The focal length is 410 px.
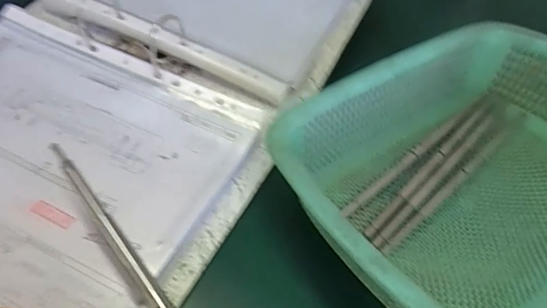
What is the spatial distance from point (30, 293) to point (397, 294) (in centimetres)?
22.6

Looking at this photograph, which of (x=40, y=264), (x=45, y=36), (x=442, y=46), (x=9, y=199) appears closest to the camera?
(x=40, y=264)

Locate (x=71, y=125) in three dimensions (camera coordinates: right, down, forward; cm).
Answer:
(-17.3, -2.4, 34.8)

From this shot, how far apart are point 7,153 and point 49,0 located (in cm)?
20.9

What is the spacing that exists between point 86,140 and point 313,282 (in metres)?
0.219

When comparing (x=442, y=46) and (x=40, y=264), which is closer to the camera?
(x=40, y=264)

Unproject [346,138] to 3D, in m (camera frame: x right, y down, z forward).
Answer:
(0.063, -0.013, 0.353)

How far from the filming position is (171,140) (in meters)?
0.347

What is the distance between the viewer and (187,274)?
291 mm

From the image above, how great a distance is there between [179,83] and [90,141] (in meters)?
0.094

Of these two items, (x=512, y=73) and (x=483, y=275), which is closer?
(x=483, y=275)

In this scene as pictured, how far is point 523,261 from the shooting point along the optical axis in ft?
0.974

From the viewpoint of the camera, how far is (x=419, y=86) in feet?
1.244

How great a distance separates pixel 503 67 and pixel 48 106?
0.423 meters

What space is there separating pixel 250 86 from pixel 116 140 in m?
0.134

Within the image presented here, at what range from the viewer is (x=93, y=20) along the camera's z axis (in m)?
0.425

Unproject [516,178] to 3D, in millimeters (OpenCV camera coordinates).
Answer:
(206, 20, 344)

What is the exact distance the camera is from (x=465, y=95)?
0.402 metres

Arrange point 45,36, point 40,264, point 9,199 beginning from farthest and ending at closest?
point 45,36, point 9,199, point 40,264

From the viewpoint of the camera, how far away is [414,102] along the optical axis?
0.385 m

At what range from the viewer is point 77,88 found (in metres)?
0.375

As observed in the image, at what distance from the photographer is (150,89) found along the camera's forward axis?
0.378m

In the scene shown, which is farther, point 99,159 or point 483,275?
point 99,159
